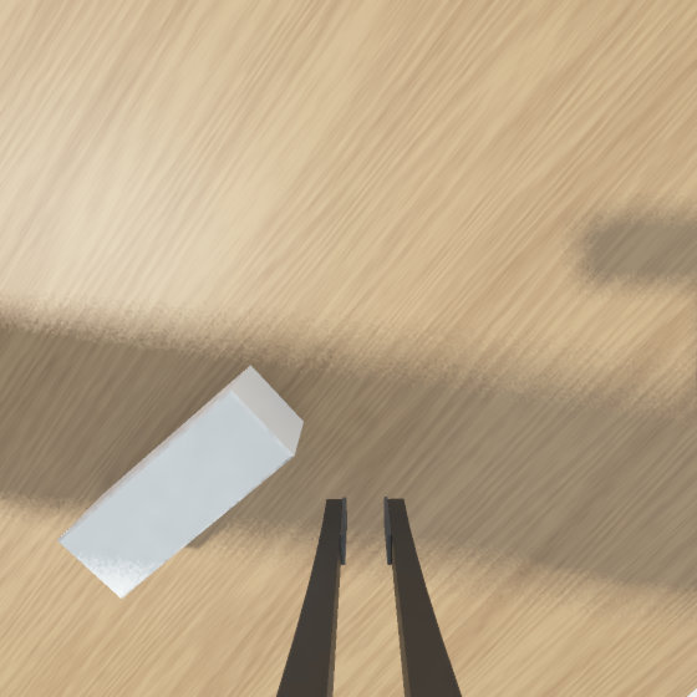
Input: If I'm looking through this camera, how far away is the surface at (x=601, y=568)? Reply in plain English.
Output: Close to 20.8 centimeters.
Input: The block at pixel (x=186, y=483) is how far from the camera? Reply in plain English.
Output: It's 16.4 centimeters away.
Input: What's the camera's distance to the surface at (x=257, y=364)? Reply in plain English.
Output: Close to 19.0 centimeters.
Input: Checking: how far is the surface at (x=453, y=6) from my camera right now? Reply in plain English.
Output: Estimated at 16.4 centimeters.
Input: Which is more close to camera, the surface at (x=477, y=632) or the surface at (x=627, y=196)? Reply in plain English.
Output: Closer: the surface at (x=627, y=196)
